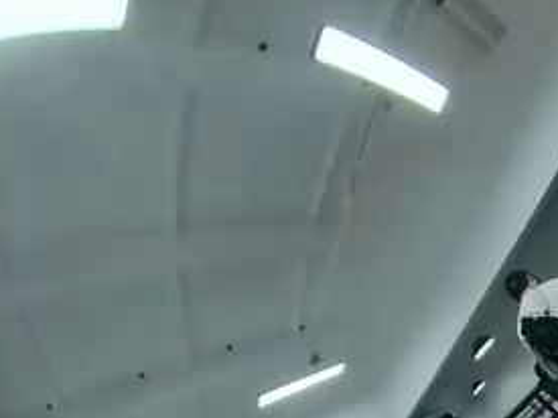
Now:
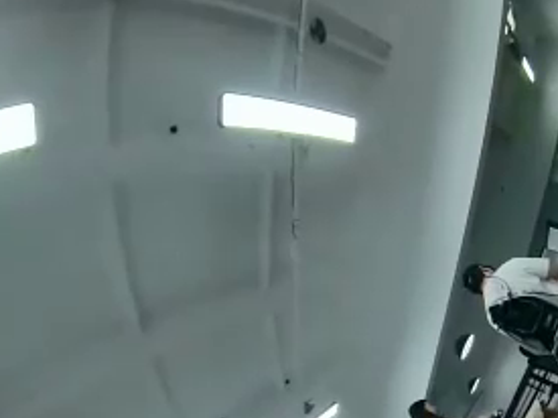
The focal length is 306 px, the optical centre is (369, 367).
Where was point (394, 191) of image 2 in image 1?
[463, 174]
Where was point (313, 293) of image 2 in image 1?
[353, 249]
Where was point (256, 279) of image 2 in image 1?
[302, 219]
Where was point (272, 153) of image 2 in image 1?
[355, 99]
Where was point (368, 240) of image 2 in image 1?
[422, 214]
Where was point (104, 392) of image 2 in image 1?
[124, 289]
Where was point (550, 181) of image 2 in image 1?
out of view
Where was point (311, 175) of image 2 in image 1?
[387, 132]
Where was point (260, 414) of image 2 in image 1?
[267, 352]
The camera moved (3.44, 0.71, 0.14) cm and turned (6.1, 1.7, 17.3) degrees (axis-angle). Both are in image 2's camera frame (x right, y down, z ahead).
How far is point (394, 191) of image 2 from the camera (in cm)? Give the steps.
Match in image 1: (463, 174)
Lens distortion: too large to triangulate
Depth by eye ≈ 350.2 cm
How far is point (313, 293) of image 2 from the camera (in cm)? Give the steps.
Match in image 1: (353, 249)
Lens distortion: small
Without the rotation = (353, 249) rotated by (-6.1, -1.7, -17.3) degrees = (316, 295)
Shift in x = 316 − 313 = 3 px, too small to triangulate
Depth by eye ≈ 406.6 cm
